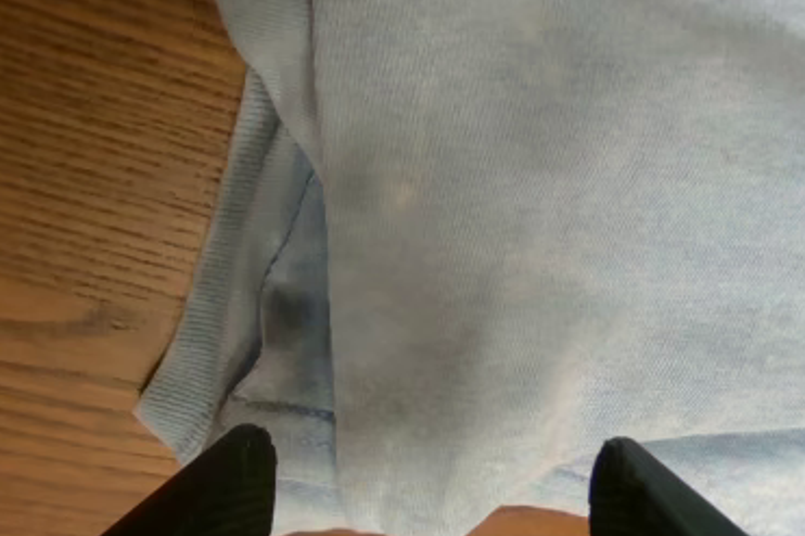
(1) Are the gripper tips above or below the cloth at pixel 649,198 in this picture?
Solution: below
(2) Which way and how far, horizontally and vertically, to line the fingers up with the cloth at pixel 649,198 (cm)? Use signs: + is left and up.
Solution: (-4.5, 1.0)
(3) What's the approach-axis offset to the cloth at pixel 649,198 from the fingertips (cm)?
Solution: 6.5
